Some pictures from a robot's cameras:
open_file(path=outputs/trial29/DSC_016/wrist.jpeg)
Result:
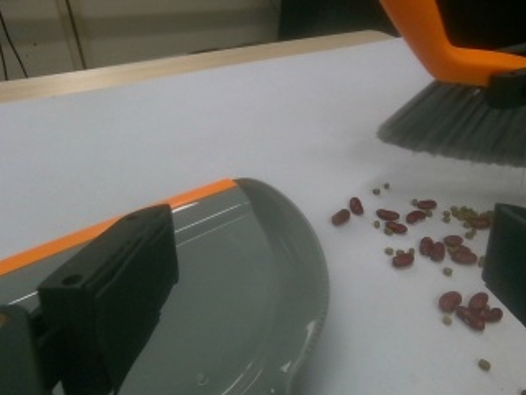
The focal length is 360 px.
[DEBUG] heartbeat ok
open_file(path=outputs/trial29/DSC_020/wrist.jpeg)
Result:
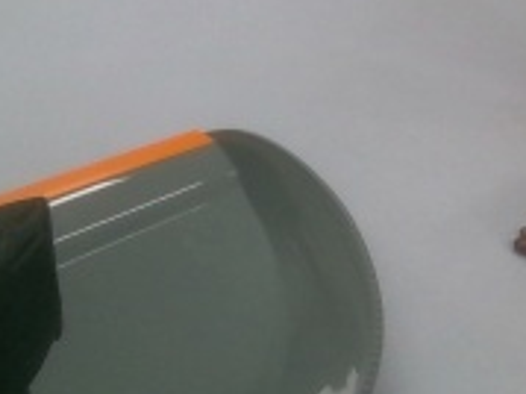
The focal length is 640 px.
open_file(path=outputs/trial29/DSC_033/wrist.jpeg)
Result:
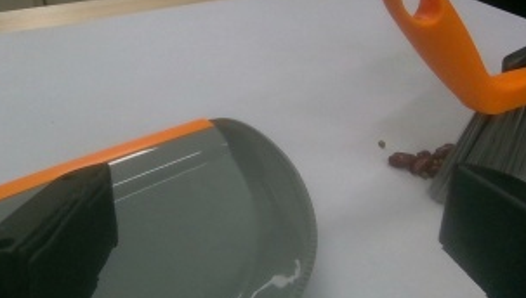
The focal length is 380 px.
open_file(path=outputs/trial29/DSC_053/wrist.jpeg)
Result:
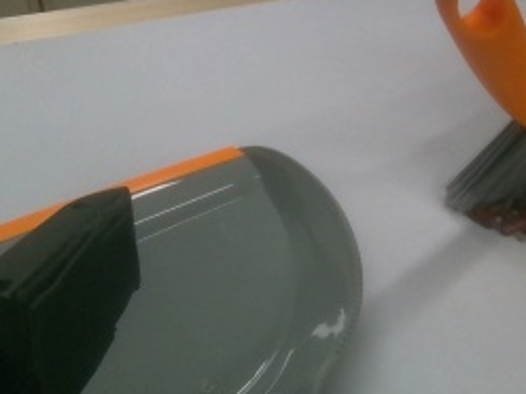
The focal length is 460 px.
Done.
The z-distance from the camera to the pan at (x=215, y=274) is 21 cm.
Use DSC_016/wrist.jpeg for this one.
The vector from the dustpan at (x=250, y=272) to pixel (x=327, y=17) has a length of 146 cm.
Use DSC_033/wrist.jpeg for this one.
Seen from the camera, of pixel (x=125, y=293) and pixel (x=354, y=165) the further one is pixel (x=354, y=165).
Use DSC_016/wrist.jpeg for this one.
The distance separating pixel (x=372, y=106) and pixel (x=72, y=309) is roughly 38 cm.
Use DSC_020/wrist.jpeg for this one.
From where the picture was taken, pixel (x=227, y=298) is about 20 cm away.
